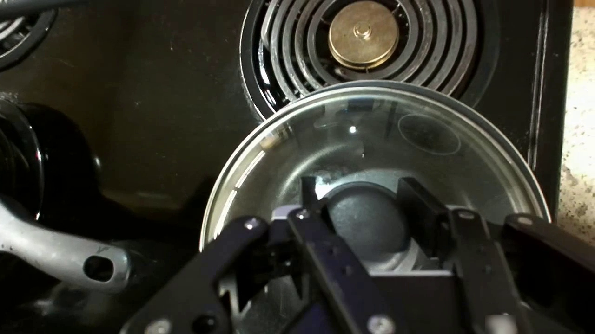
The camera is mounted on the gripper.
Between pixel [62, 86] and pixel [575, 207], which is nearer the lens?
pixel [575, 207]
How far from pixel [521, 62] is the dark round knob seen at [366, 218]? A rough figure will do. Don't guess: give "NOT_FOUND" if it isn't shown.
9 inches
